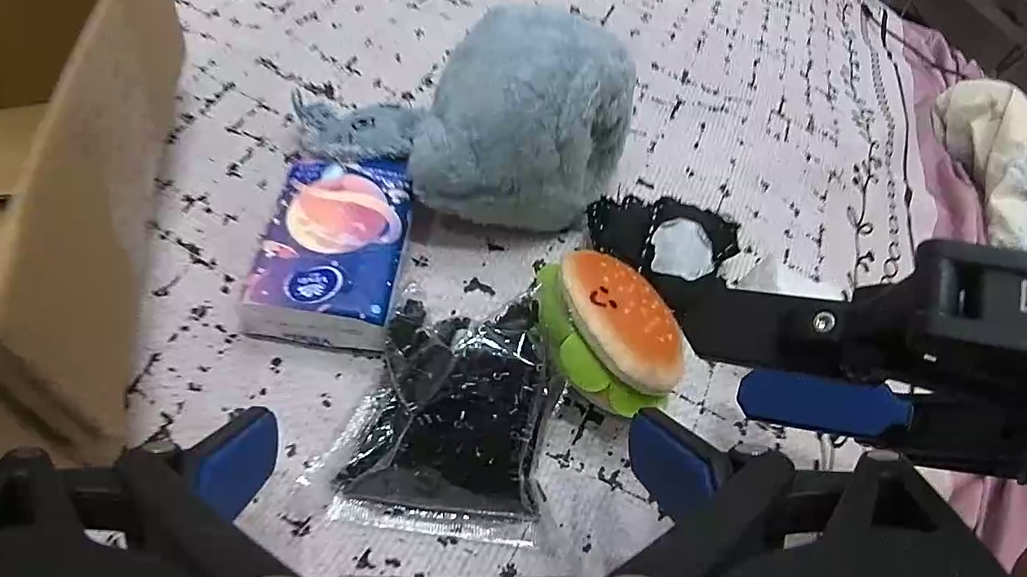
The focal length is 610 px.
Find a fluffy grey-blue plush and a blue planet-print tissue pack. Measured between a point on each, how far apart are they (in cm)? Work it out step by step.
Fluffy grey-blue plush: at (522, 133), depth ≈ 19.7 cm
Blue planet-print tissue pack: at (322, 280), depth ≈ 19.8 cm
Gap across the image ≈ 8.2 cm
Depth gap = 19.8 - 19.7 = 0.1 cm
Total distance = sqrt(gap across the image^2 + depth gap^2) = sqrt(8.2^2 + 0.1^2) = 8.2 cm
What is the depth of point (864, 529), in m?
0.061
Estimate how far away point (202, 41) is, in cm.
29.5
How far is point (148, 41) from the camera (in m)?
0.203
